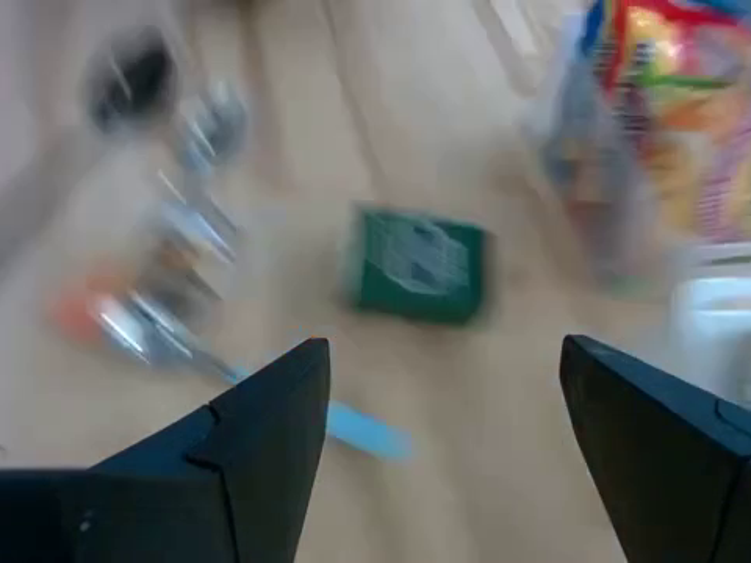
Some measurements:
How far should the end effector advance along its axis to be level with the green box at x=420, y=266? 16.9 centimeters
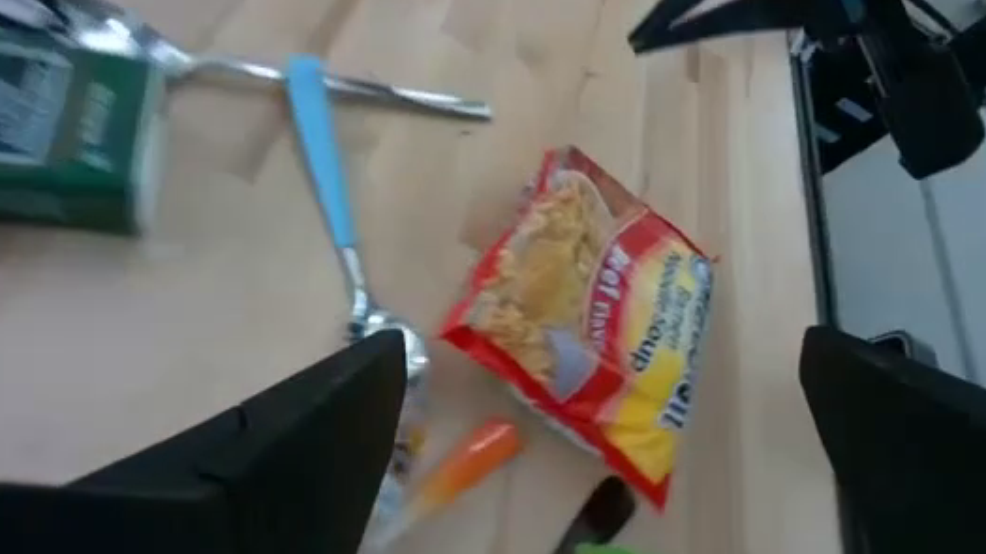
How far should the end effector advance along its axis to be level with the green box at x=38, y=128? 8.8 centimeters
